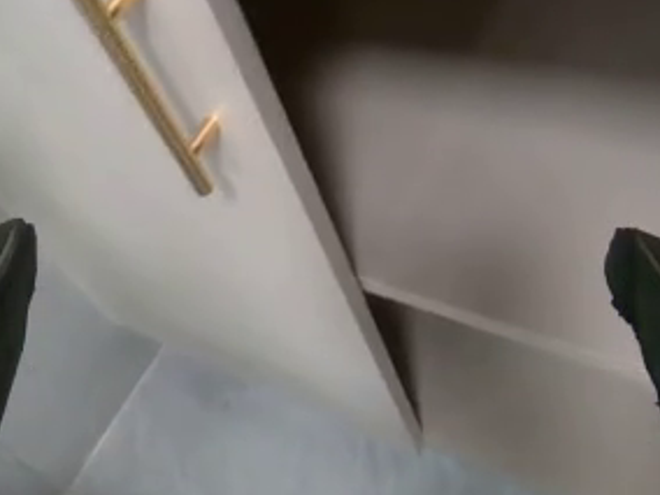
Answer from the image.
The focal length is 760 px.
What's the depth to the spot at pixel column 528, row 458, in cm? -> 68.0 centimetres
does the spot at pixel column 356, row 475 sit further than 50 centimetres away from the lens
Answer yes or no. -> yes
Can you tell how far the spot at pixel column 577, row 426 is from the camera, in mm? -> 681 millimetres
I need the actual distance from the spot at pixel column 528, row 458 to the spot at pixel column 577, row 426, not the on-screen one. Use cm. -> 5.1 centimetres
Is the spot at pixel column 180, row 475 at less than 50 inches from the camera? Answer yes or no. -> yes
